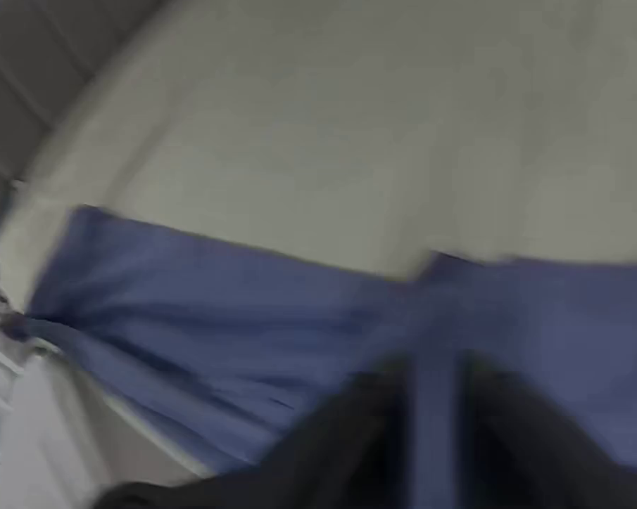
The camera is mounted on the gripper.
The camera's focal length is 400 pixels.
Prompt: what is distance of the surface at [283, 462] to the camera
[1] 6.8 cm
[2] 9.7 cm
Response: 1

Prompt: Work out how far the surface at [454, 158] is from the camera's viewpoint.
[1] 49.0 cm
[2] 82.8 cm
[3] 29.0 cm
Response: 3

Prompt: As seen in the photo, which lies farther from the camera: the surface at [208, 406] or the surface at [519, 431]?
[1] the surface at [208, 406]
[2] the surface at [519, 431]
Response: 1

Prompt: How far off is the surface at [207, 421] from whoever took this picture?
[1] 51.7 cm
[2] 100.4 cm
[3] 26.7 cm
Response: 3

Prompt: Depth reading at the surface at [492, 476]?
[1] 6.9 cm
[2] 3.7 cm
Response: 1

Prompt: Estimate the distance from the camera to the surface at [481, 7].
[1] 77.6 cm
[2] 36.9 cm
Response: 2

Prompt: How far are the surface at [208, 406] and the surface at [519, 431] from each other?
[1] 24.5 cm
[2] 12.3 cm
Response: 1

